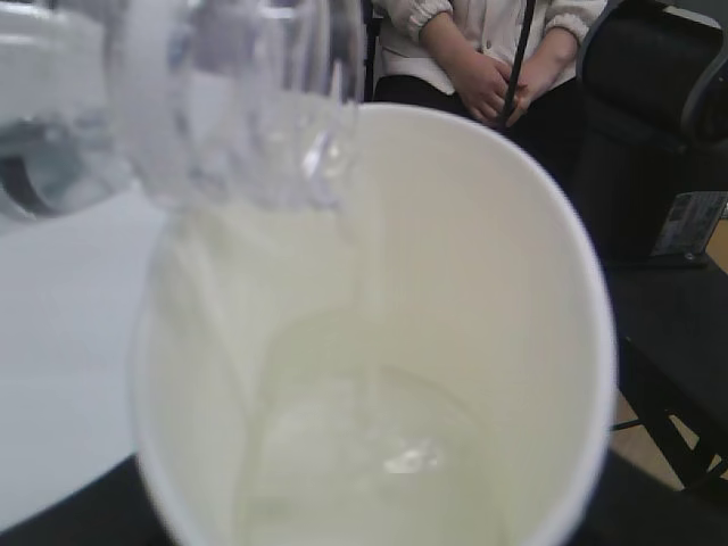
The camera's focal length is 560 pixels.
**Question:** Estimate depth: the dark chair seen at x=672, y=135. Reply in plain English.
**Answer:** The dark chair seen at x=672, y=135 sits 29.2 cm from the camera.

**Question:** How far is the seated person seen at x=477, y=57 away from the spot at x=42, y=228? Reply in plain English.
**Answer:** The distance of the seated person seen at x=477, y=57 from the spot at x=42, y=228 is about 79.1 cm.

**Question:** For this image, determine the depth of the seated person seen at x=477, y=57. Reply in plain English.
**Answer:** The seated person seen at x=477, y=57 has a depth from the camera of 100.5 cm.

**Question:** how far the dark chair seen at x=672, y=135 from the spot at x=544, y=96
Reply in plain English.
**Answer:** The spot at x=544, y=96 lies at a distance from the dark chair seen at x=672, y=135 of about 82.9 cm.

